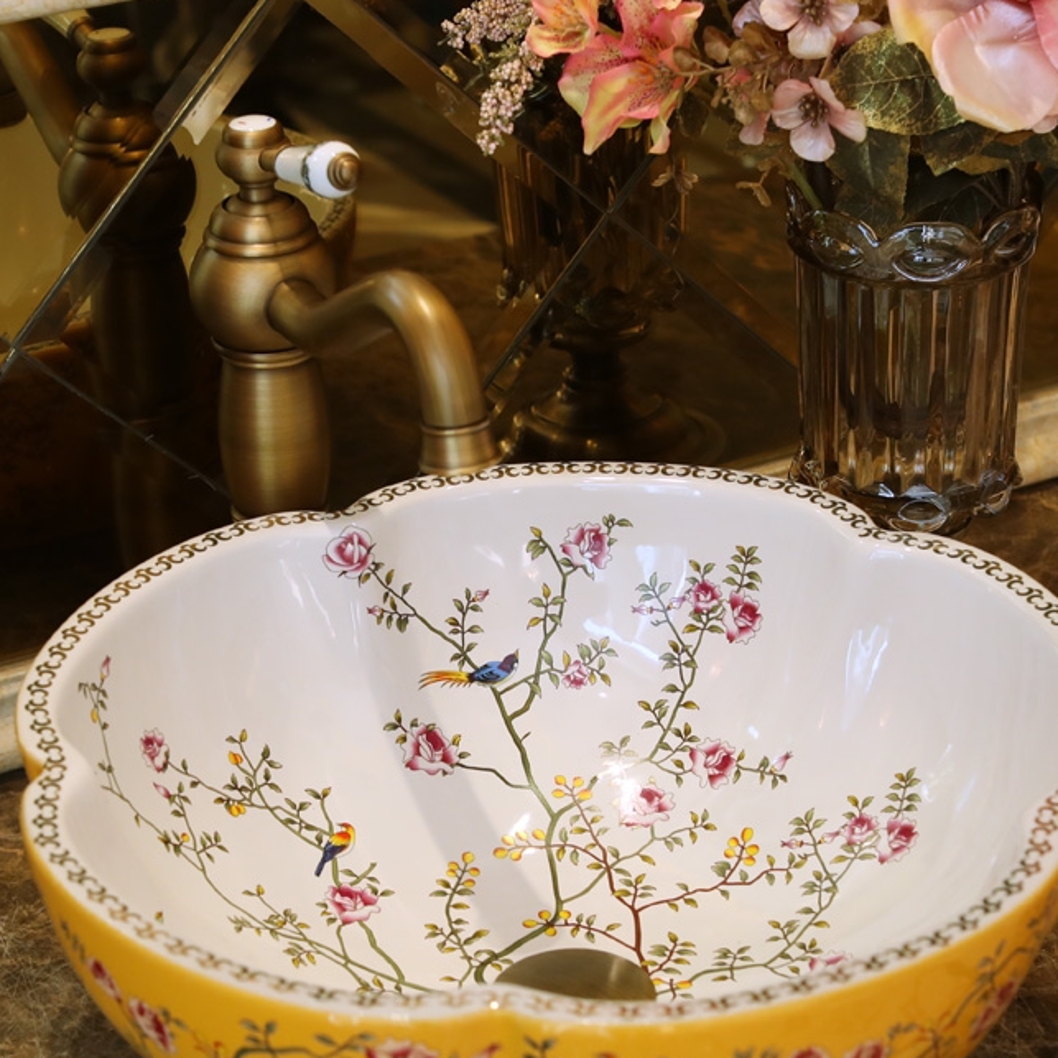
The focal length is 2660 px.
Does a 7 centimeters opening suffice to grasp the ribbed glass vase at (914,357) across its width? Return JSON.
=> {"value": false}
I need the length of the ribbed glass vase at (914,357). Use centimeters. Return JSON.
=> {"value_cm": 13.8}
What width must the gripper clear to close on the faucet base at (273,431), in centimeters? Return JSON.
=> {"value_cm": 4.6}
